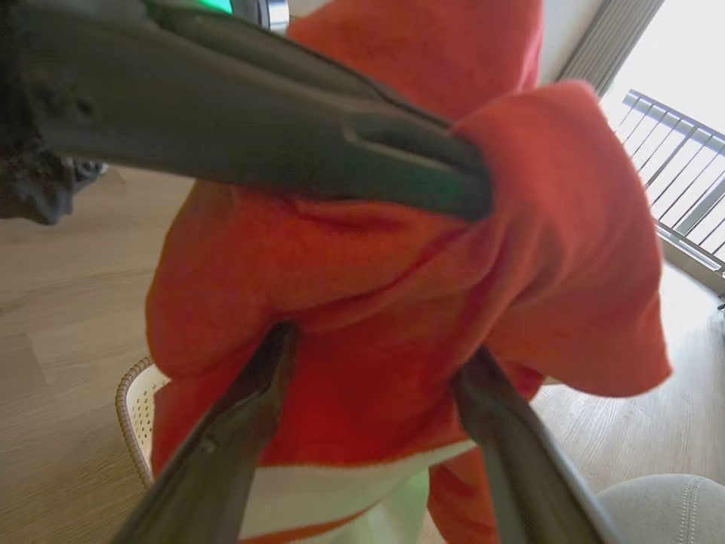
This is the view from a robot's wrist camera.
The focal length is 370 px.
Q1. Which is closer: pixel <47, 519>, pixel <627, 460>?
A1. pixel <47, 519>

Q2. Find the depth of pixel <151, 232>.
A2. 33.2 inches

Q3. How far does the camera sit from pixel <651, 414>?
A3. 41.7 inches

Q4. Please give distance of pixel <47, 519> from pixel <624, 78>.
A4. 144.8 inches

